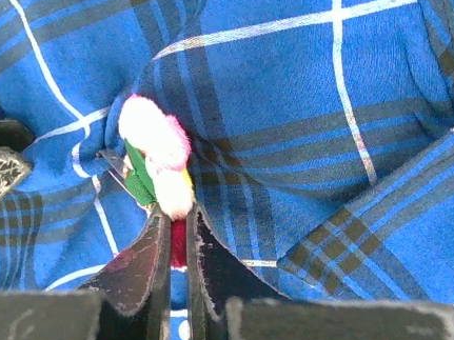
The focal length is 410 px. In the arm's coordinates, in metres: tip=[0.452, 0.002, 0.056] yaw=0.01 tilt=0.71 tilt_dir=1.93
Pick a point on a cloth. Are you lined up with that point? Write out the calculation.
Cloth: pixel (319, 38)
Going straight down, the gripper lands at: (201, 188)
Offset right in the picture ≈ 0.044 m
Offset up in the picture ≈ 0.062 m
Picture right, in the arm's axes = (cos(yaw), sin(yaw)) = (cos(0.01), sin(0.01)) = (1.000, 0.010)
Picture up, in the arm's axes = (-sin(yaw), cos(yaw)) = (-0.010, 1.000)
Move = offset right * picture right + offset up * picture up = 0.044 * (1.000, 0.010) + 0.062 * (-0.010, 1.000) = (0.043, 0.062) m
Target = tip + move = (0.452, 0.002) + (0.043, 0.062) = (0.495, 0.064) m
Distance to move = sqrt(0.043^2 + 0.062^2) = 0.075 m
Lined up (within 0.02 m)? 0.075 >= 0.02, so no
